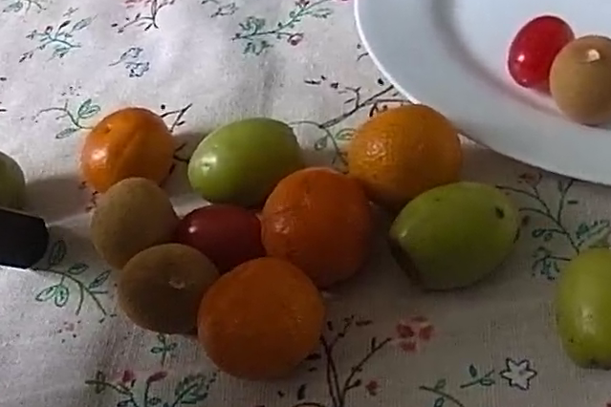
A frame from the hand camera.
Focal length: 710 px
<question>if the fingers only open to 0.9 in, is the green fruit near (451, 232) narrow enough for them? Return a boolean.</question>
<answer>False</answer>
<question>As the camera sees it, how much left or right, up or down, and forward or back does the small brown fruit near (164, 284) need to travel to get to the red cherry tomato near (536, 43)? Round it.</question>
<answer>Right by 5 in, up by 3 in, forward by 1 in</answer>
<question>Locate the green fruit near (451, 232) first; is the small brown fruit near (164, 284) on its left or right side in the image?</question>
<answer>Left</answer>
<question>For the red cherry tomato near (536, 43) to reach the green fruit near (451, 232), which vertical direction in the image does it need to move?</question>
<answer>Down</answer>
